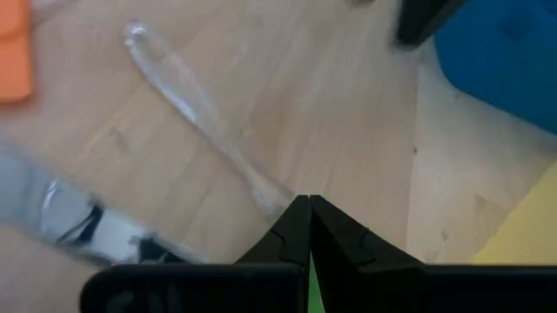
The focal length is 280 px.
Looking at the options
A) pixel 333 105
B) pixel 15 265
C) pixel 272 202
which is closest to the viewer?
pixel 15 265

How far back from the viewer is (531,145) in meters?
0.229

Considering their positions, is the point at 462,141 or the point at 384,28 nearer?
the point at 462,141

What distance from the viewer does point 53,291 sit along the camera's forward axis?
0.080m

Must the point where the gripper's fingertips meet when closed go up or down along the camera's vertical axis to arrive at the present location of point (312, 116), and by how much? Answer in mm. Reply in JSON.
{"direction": "up", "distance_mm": 41}

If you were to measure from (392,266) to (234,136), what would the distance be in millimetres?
89

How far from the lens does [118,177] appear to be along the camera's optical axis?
3.97 inches

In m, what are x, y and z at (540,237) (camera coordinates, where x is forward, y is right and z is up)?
(0.174, 0.163, -0.050)

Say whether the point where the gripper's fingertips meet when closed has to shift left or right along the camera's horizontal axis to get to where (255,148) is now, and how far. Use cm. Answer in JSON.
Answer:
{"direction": "left", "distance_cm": 2.2}

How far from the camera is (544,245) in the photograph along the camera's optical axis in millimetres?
173

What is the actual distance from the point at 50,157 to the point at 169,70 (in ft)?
0.197

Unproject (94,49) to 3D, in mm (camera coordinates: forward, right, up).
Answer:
(121, -81, 47)

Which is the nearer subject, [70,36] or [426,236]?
[70,36]

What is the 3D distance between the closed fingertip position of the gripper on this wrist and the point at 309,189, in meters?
0.020

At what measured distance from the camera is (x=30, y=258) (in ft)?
0.267

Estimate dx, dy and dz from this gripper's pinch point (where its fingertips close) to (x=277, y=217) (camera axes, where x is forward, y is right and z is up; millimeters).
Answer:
(7, -12, -6)

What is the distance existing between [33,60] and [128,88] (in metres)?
0.035

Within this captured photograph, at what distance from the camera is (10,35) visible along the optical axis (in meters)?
0.104

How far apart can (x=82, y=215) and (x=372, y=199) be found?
121 mm

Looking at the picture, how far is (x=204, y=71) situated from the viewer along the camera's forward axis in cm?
13.8

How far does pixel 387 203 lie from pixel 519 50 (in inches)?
5.77

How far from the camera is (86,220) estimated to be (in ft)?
0.298

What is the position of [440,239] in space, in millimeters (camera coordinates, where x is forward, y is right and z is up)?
(144, 83, -42)

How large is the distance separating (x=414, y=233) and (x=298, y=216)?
8.5cm

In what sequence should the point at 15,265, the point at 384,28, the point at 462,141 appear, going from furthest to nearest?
the point at 384,28 > the point at 462,141 > the point at 15,265

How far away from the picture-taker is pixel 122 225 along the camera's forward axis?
94 millimetres

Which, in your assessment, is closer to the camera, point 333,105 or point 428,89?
point 333,105
